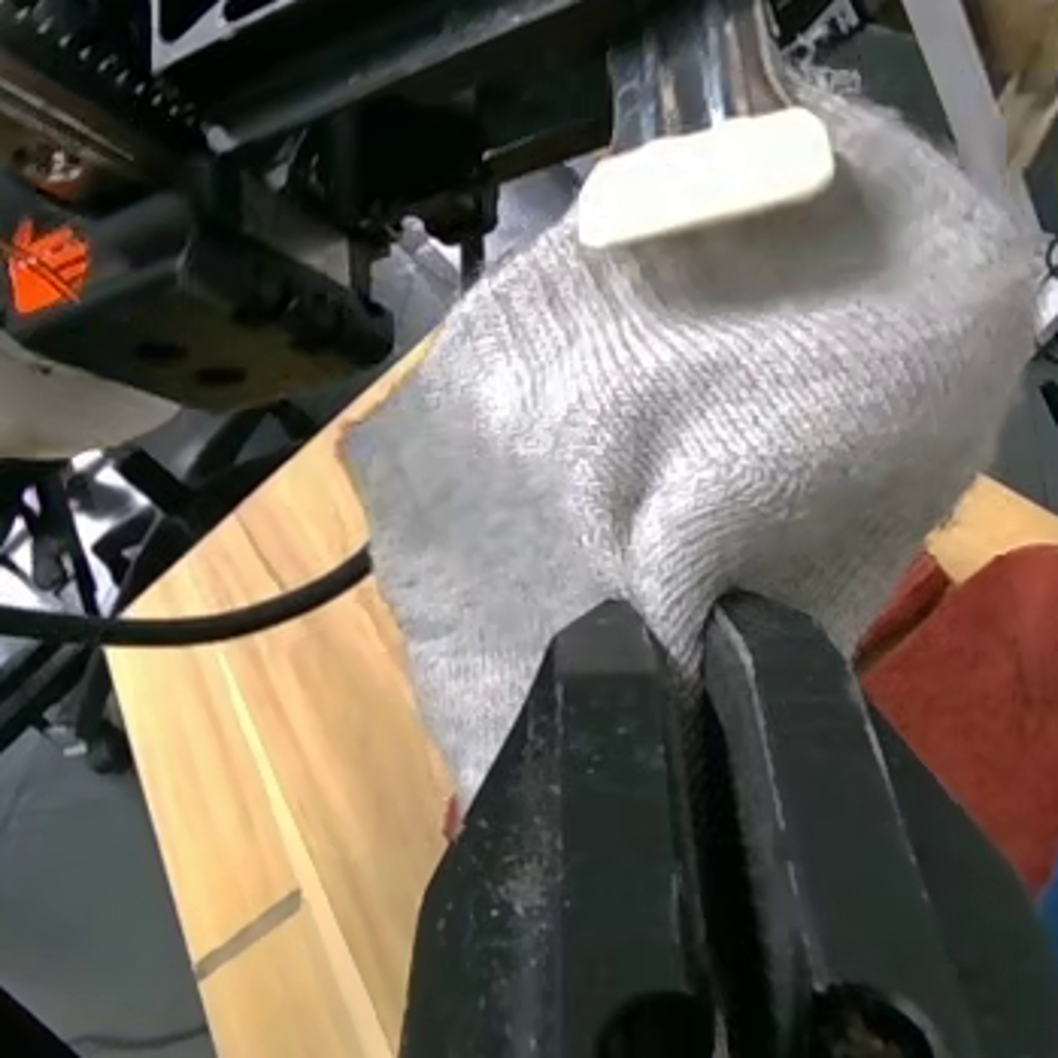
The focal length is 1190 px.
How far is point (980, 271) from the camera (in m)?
0.10
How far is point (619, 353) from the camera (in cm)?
10.1
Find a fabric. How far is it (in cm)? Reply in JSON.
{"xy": [1038, 680], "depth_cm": 31.6}
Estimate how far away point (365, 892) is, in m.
0.41
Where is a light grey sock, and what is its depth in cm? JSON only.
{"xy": [674, 422], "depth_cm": 9.8}
